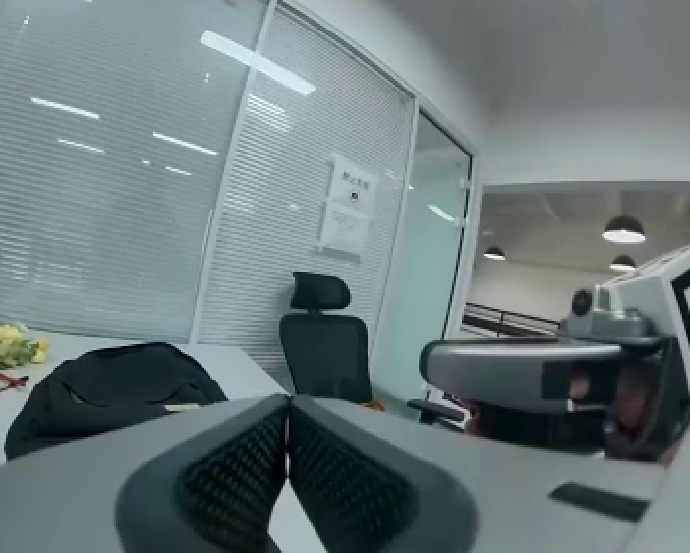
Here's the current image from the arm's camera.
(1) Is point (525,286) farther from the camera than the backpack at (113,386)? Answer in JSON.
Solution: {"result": true}
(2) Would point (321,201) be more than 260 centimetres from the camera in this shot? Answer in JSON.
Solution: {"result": false}
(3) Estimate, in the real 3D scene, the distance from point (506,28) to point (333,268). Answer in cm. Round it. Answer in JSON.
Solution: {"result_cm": 267}
